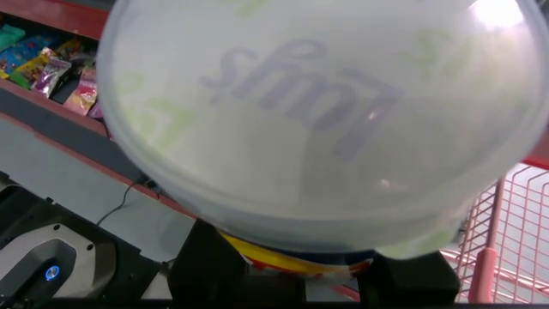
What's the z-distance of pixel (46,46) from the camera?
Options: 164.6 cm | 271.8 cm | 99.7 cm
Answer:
99.7 cm
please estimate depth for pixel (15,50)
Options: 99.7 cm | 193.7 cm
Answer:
99.7 cm
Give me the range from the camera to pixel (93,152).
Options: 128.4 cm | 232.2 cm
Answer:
128.4 cm
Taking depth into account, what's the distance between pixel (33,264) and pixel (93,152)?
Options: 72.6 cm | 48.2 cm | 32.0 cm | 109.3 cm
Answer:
109.3 cm
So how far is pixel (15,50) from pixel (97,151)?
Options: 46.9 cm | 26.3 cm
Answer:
46.9 cm
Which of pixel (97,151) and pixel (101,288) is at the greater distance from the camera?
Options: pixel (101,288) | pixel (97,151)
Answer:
pixel (97,151)
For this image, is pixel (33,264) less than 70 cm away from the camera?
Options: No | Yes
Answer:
Yes
